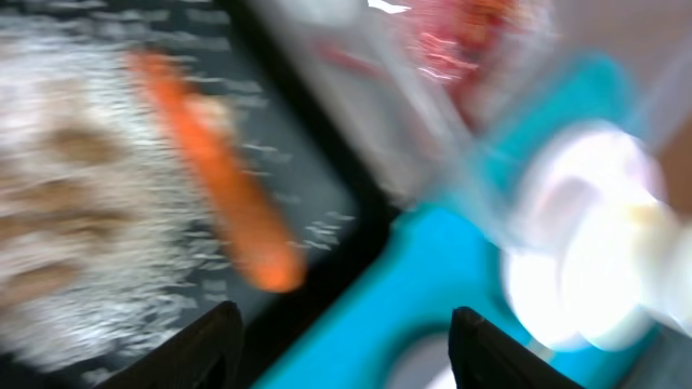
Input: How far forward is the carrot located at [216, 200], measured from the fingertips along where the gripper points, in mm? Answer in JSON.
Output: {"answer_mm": 90}
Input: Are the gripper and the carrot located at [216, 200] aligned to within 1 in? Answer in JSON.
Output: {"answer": false}
